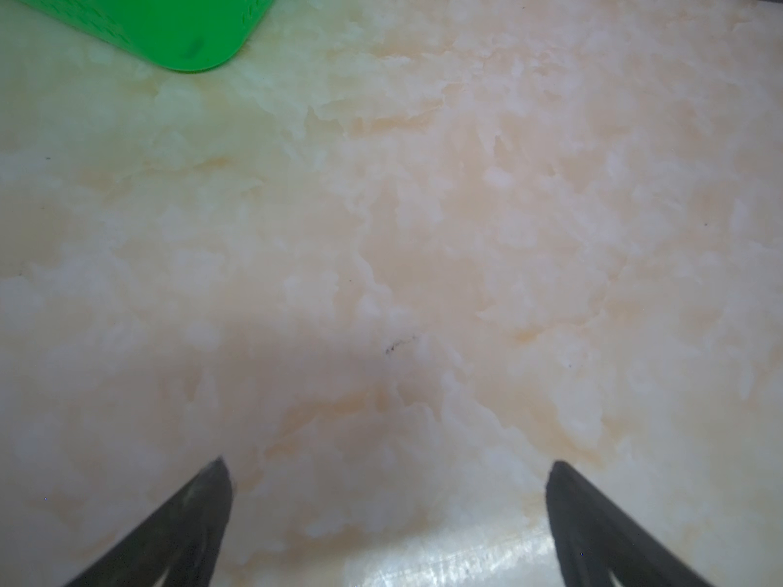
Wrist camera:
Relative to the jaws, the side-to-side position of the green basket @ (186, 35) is 9.3 cm to the left.
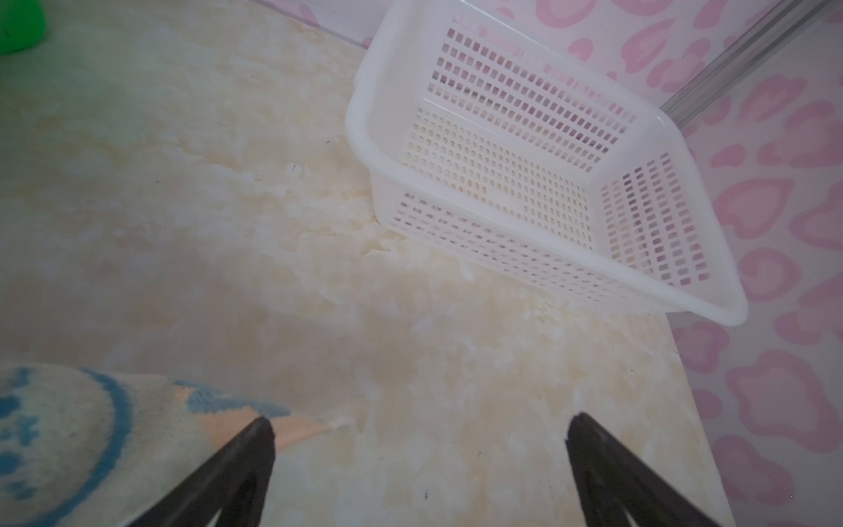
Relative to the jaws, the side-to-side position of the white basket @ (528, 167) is 14.8 cm to the right.
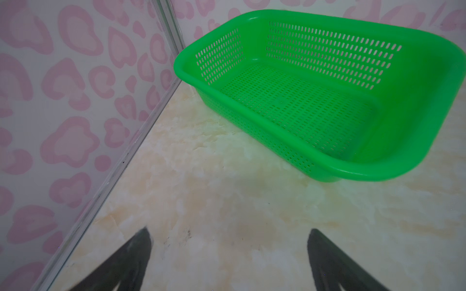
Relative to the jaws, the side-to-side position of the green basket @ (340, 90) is 22.5 cm to the right.
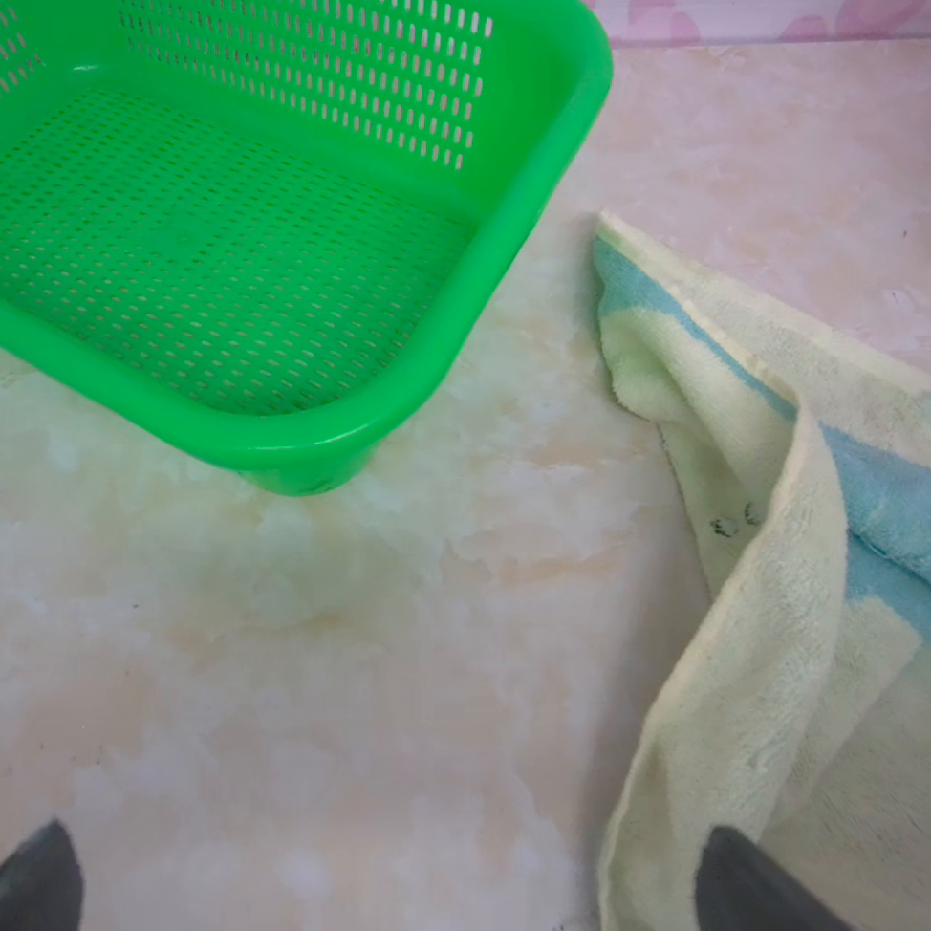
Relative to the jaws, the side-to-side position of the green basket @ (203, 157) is 9.9 cm to the left.
